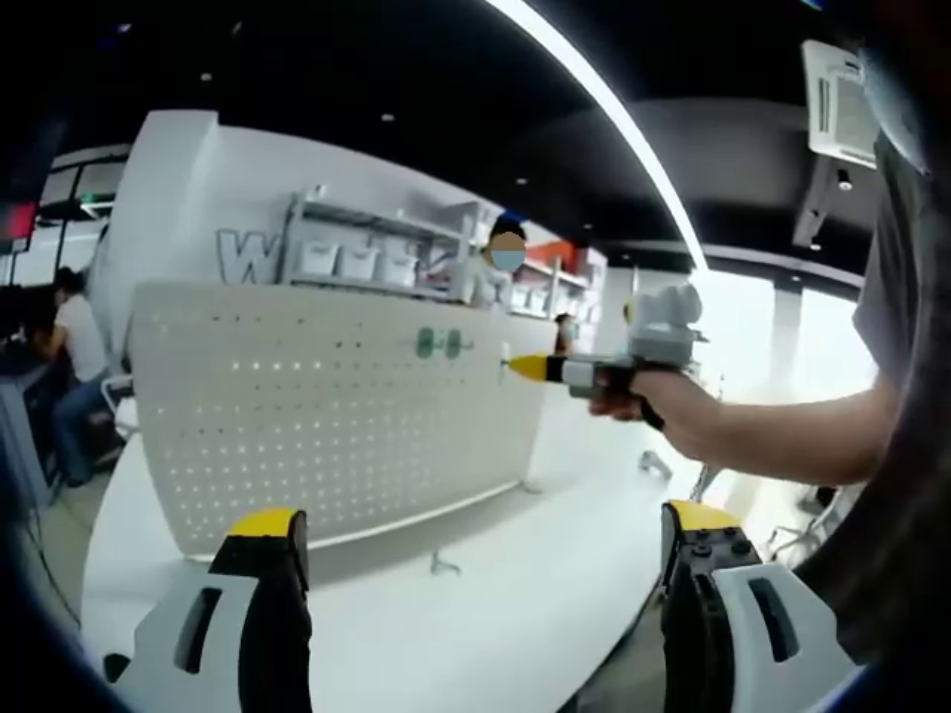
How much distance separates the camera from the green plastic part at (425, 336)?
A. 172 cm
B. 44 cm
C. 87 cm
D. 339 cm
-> B
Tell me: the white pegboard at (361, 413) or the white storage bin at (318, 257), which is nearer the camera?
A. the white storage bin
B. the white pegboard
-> B
